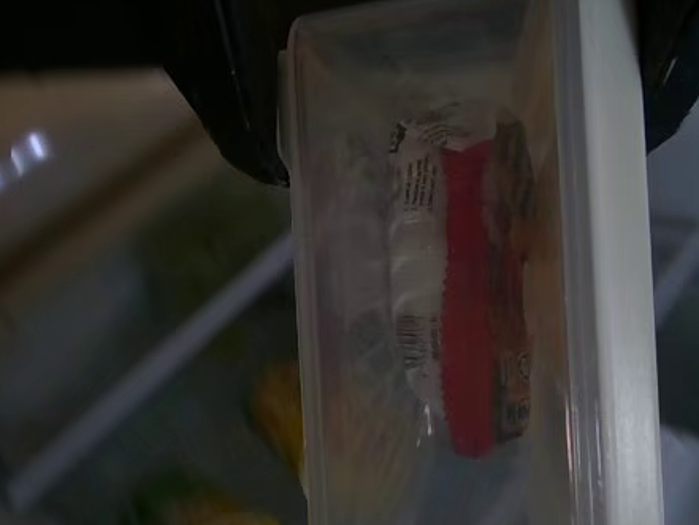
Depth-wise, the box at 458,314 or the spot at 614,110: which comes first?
The closer one is the spot at 614,110.

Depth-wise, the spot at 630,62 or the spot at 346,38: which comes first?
The closer one is the spot at 630,62.

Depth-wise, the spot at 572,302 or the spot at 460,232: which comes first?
The closer one is the spot at 572,302.

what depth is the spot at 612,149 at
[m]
It's about 0.08 m away.

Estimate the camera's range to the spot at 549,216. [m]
Maybe 0.08 m.

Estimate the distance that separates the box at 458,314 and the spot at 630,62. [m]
Around 0.06 m, point to point.

